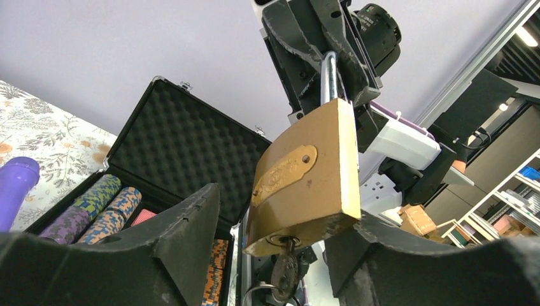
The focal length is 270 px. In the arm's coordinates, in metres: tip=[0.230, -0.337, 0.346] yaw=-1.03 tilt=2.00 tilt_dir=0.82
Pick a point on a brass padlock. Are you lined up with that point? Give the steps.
Brass padlock: at (304, 207)
Where the gripper would land, going straight down: (267, 190)
Gap right in the picture ≈ 0.003 m
Gap up in the picture ≈ -0.048 m
Picture right, in the arm's axes = (cos(yaw), sin(yaw)) = (cos(-1.03), sin(-1.03)) = (0.515, -0.857)
Picture up, in the arm's axes = (-sin(yaw), cos(yaw)) = (0.857, 0.515)
Move = gap right × picture right + gap up × picture up = 0.003 × (0.515, -0.857) + (-0.048) × (0.857, 0.515) = (-0.040, -0.027) m
Target = tip + move = (0.230, -0.337) + (-0.040, -0.027) = (0.190, -0.364) m
Length of the move = √((-0.040)² + (-0.027)²) = 0.048 m
Lined up (within 0.02 m)? 0.048 ≥ 0.02, so no
